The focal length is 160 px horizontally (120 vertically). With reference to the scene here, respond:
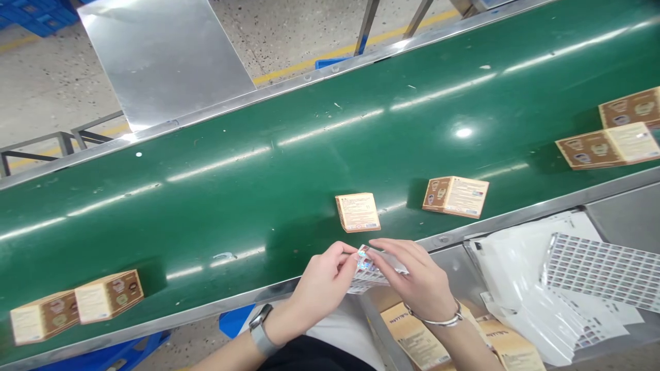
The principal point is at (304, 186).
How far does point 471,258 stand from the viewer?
0.399 metres

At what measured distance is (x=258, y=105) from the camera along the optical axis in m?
0.443

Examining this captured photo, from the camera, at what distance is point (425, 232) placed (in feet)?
1.306

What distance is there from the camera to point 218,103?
451 mm

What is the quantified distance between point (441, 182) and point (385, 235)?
0.209 meters

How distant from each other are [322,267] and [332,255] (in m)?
0.024

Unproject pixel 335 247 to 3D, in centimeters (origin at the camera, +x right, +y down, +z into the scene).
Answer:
(4.6, 12.1, 24.2)

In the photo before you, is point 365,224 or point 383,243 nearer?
point 383,243

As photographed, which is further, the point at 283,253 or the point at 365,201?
the point at 283,253

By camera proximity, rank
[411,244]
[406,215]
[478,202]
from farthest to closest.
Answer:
[406,215], [478,202], [411,244]

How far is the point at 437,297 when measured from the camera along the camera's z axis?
189 mm

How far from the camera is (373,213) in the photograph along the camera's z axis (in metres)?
0.343

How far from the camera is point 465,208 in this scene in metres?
0.334

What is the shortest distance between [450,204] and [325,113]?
406 mm

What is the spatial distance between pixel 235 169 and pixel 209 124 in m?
0.188

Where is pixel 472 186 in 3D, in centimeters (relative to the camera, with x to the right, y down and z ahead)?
(35.1, -0.1, 33.5)

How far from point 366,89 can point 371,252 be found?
0.508 meters

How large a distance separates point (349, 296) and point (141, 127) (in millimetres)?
870

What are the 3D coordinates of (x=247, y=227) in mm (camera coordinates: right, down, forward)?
(-150, 142, 426)

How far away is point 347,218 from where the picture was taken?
0.345m

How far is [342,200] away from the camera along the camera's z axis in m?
0.348

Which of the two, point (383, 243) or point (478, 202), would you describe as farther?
point (478, 202)

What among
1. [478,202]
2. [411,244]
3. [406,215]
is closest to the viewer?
[411,244]
